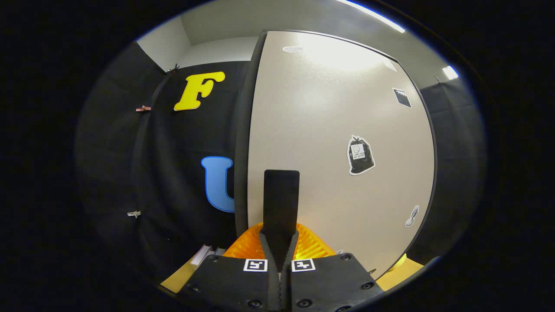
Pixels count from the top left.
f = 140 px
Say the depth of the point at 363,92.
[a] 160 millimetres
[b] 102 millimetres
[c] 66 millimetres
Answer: a
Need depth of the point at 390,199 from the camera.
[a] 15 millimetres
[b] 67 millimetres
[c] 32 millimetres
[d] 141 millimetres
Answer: d
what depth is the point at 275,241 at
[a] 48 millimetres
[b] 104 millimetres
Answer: b
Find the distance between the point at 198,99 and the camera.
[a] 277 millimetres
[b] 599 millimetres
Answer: b
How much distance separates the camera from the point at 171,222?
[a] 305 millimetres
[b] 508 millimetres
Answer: b
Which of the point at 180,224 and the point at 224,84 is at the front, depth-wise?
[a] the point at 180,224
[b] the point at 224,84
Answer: a
